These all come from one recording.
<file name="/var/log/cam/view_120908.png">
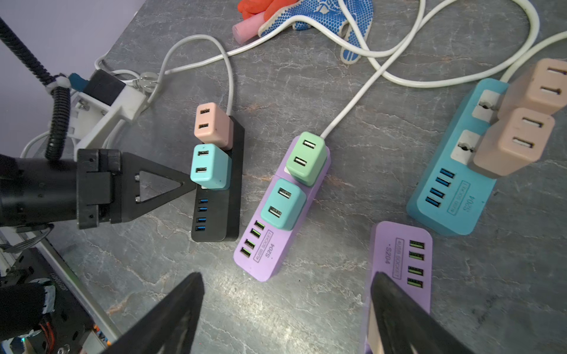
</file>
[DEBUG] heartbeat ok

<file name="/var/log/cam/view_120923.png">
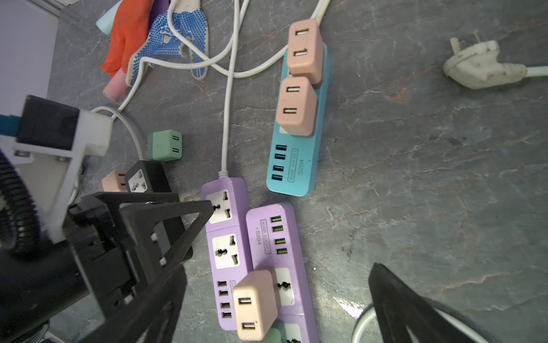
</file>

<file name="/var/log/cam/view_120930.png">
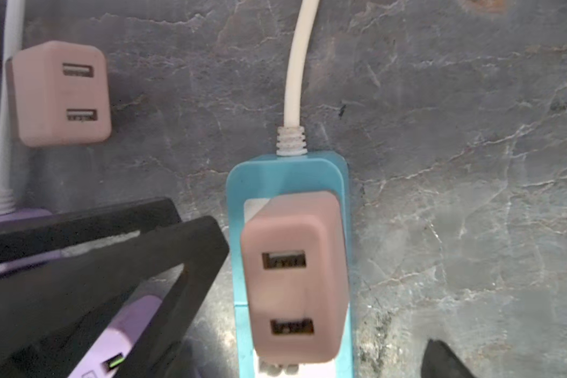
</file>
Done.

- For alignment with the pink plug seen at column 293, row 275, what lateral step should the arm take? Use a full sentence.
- The lateral offset of the pink plug seen at column 293, row 275 from the gripper fingertips is 2 millimetres to the left.
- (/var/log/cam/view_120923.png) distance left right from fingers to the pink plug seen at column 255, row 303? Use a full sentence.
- Relative to the jaws, the side-to-side position of the pink plug seen at column 255, row 303 is 17 millimetres to the left.
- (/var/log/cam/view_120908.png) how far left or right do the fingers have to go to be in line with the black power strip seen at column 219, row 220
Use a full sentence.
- Seen from the wrist camera, the black power strip seen at column 219, row 220 is offset from the fingertips by 78 millimetres to the left.
